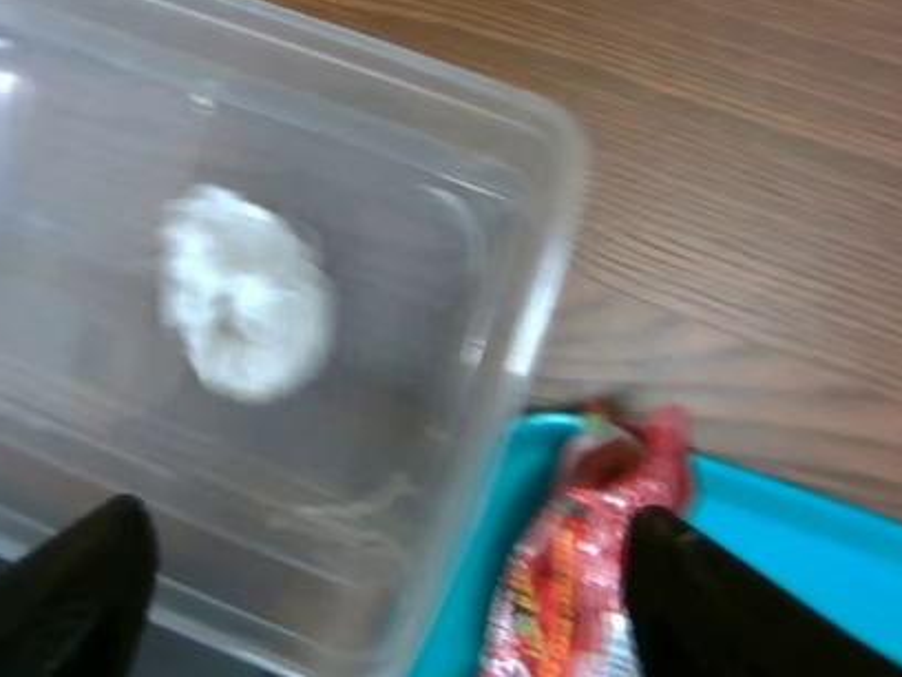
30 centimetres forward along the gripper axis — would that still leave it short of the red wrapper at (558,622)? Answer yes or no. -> no
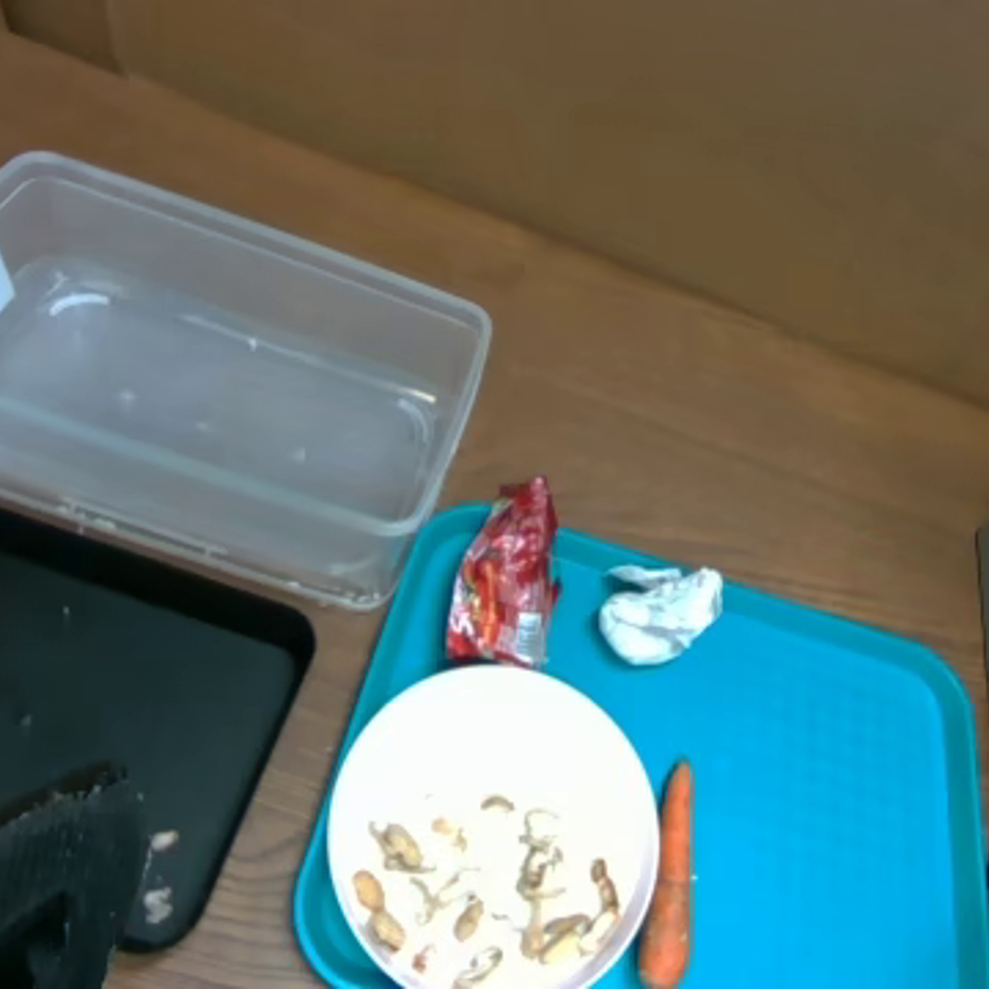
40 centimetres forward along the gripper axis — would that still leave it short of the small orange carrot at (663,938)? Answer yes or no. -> no
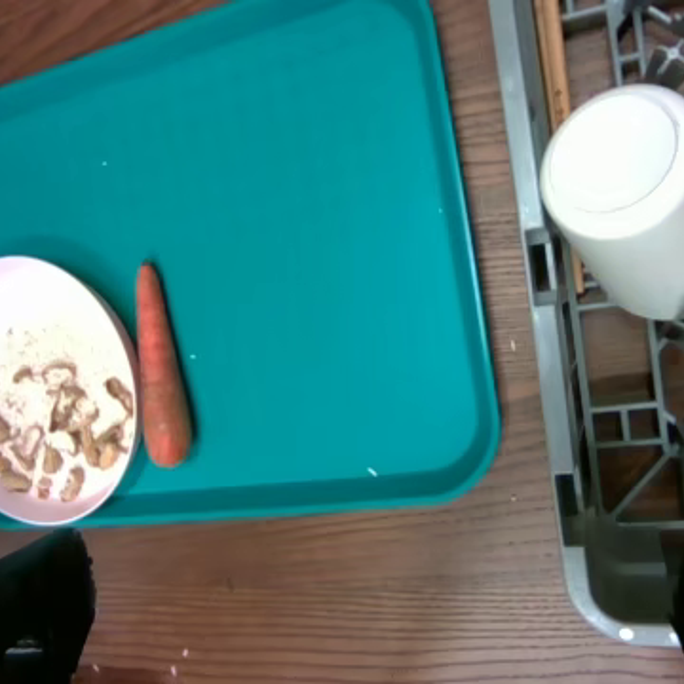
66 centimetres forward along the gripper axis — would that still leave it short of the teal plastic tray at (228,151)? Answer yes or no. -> no
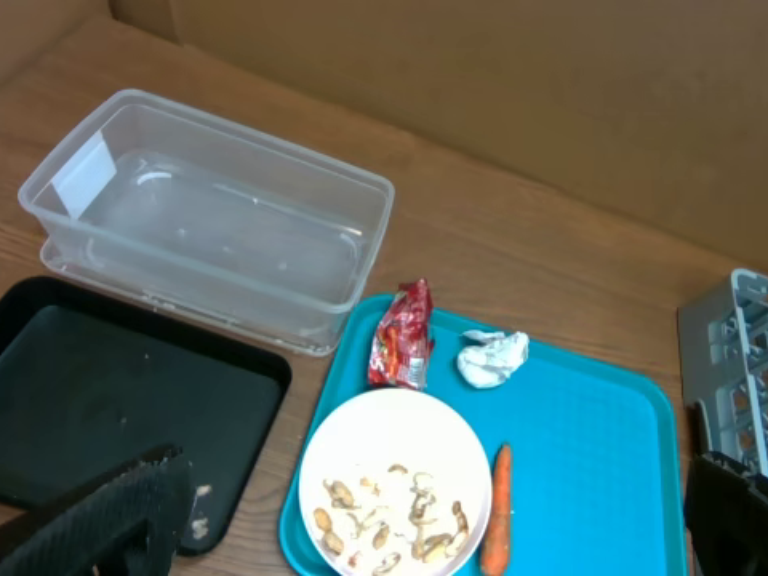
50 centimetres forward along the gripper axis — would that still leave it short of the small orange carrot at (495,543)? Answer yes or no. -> no
